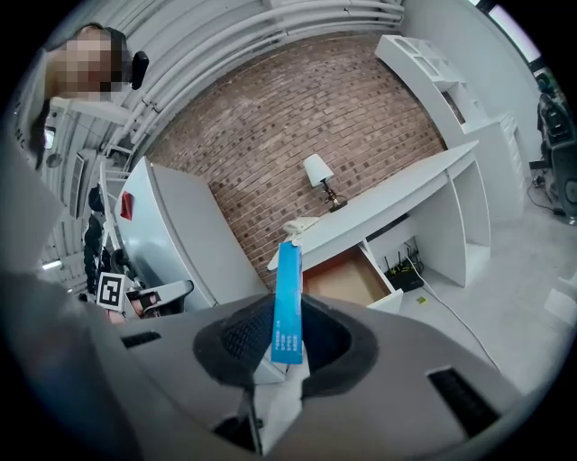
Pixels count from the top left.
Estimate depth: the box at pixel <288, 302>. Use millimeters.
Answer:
I'd estimate 99 mm.
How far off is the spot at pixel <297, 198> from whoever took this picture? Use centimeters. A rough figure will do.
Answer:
Maybe 99 cm.
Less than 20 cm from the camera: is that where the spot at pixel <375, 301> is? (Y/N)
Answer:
N
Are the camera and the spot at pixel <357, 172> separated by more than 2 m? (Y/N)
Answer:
N
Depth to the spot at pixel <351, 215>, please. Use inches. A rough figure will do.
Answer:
21 in from the camera.
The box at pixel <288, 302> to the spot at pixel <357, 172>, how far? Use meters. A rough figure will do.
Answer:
Estimated: 1.07 m.
